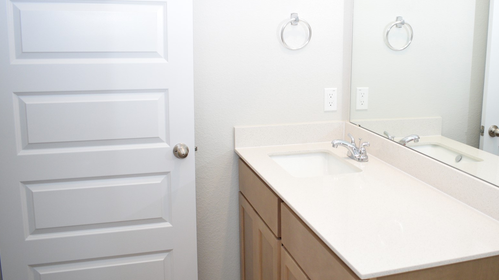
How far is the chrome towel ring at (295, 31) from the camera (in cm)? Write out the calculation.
Endpoints: (305, 20), (284, 46)
True span ~ 15.7 cm
Span in the image = sqrt((305 - 284)**2 + (46 - 20)**2) = 33 px
Focal length ~ 520 px
Depth = focal length * true span / span in the image = 520 * 15.7 / 33 = 247.4 cm
